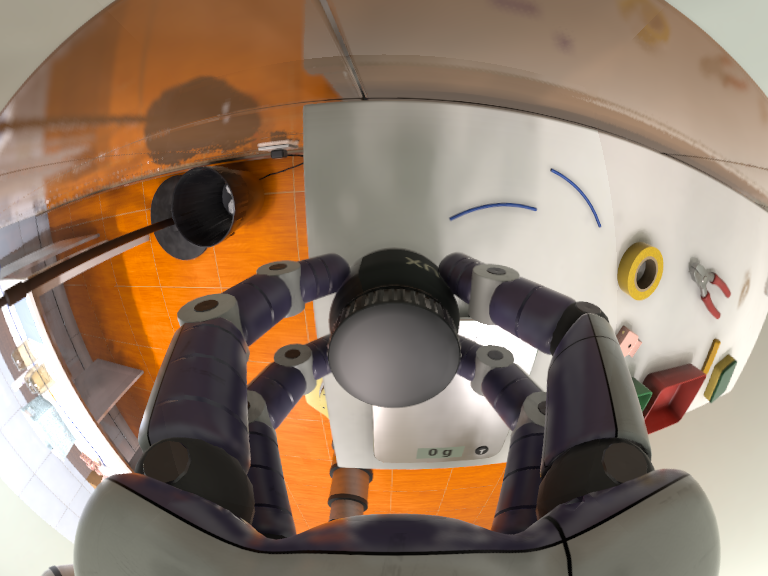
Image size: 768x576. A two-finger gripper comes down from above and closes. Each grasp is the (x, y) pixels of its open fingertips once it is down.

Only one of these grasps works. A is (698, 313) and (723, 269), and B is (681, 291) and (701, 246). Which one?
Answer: A

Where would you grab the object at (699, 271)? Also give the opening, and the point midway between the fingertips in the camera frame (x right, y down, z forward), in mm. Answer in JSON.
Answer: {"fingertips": [[697, 307], [716, 267]], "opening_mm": 70, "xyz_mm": [476, 0, 249]}

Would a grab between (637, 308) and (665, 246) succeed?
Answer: No

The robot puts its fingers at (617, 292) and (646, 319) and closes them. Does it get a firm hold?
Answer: No

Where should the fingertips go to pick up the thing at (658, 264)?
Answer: [[622, 302], [651, 235]]

